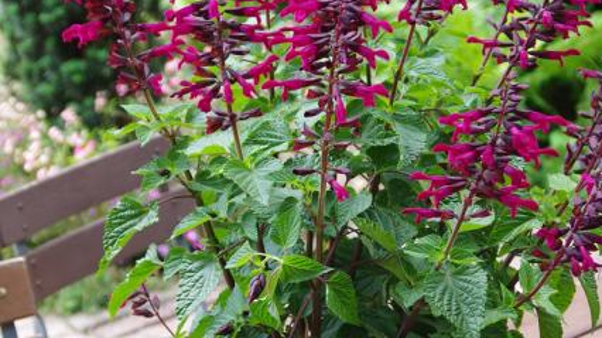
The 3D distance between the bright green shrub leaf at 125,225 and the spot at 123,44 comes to 16 cm.
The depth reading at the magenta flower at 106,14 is 135 cm.
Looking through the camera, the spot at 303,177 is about 134 cm away.
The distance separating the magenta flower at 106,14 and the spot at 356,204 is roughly 27 cm.
